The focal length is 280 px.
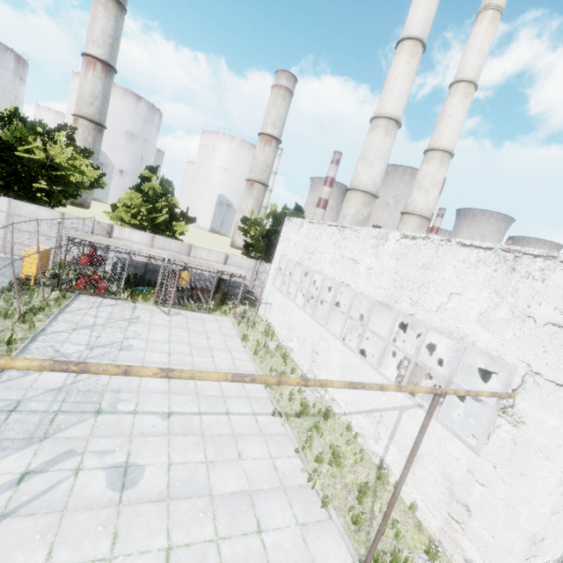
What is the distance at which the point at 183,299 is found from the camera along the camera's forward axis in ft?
68.1

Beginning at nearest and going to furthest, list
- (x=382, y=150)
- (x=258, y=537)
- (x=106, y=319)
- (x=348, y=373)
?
(x=258, y=537) < (x=348, y=373) < (x=106, y=319) < (x=382, y=150)

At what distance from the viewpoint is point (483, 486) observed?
22.4 feet

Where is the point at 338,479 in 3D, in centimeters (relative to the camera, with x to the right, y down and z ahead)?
(173, 604, 857)

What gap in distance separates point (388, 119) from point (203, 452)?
2650 centimetres

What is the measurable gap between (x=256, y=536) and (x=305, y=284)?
18342 millimetres

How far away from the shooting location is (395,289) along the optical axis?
1054 cm

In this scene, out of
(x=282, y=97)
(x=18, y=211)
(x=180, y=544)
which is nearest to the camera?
(x=180, y=544)

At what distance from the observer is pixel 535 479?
6031mm

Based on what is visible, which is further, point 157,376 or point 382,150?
point 382,150

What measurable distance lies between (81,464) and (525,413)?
10.4m

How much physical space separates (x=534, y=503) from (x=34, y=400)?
41.9 ft

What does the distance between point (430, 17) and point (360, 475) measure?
3199cm

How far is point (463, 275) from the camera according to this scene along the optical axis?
328 inches

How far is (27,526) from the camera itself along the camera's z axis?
5.30m

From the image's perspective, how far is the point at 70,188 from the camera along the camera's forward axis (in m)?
23.2

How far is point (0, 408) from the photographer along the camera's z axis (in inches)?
297

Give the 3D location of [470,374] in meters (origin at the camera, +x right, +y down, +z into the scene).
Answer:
(10.21, 5.02, 15.23)

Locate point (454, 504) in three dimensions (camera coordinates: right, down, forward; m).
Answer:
(4.50, 5.80, 7.32)

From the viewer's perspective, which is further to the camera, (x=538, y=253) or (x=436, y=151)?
(x=436, y=151)

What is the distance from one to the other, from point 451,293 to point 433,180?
22.7 m

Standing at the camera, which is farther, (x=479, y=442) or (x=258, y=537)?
(x=479, y=442)

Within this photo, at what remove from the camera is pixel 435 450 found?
316 inches
